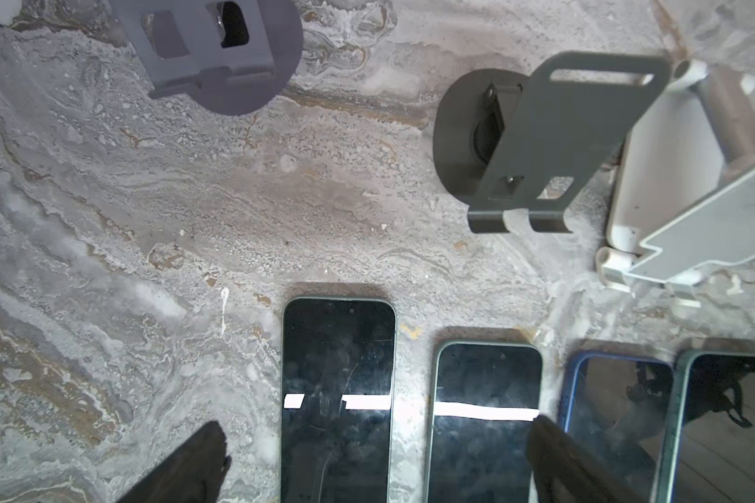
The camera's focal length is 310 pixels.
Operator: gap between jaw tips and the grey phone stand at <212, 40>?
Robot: approx. 0.162 m
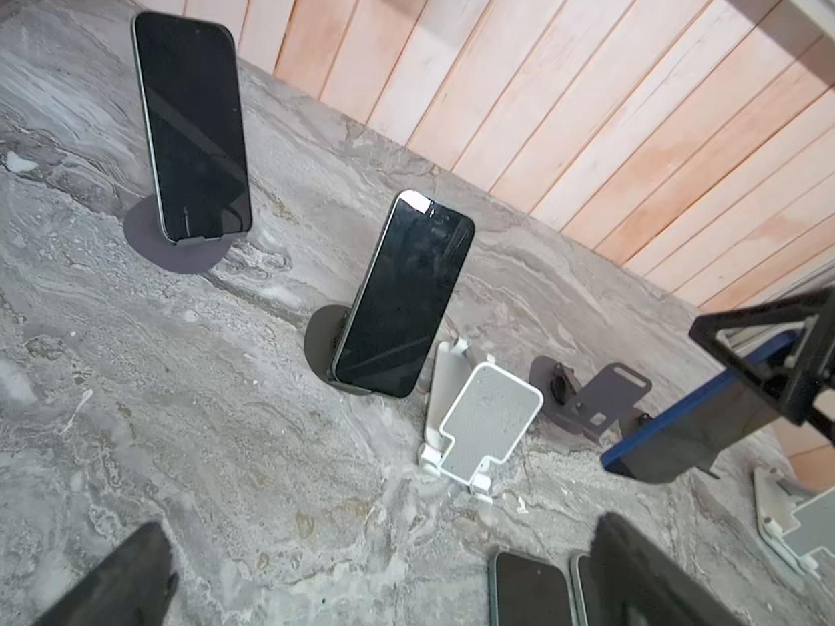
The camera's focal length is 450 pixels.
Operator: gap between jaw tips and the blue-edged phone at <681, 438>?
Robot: approx. 0.291 m
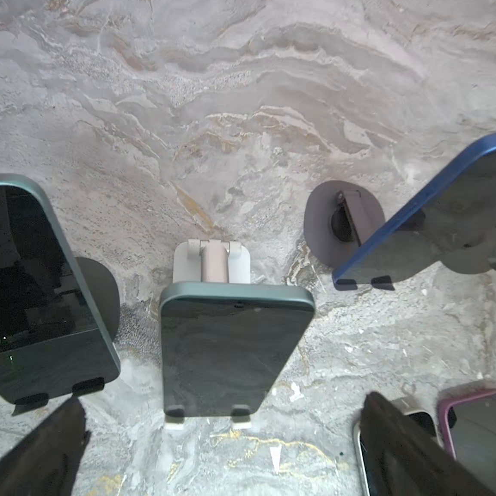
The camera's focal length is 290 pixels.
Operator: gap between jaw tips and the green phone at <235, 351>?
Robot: approx. 0.057 m
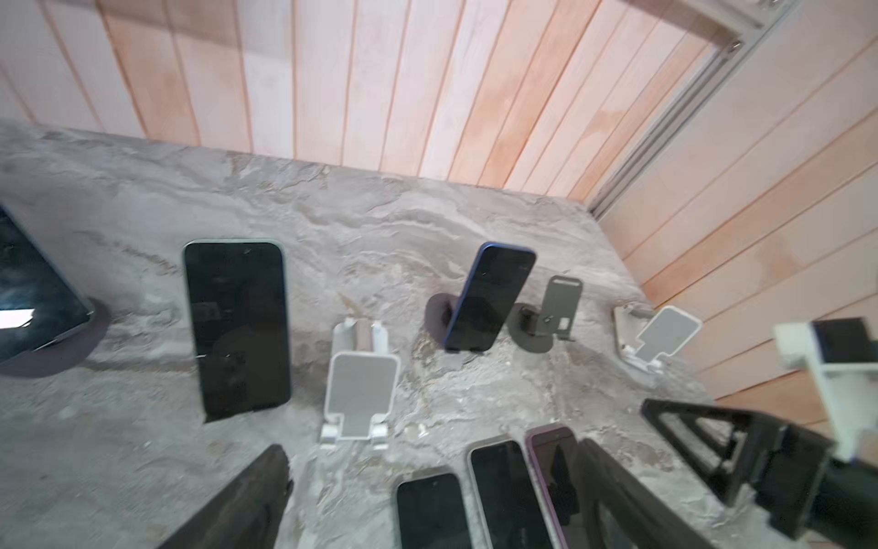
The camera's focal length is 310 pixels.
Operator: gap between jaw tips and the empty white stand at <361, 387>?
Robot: approx. 0.218 m
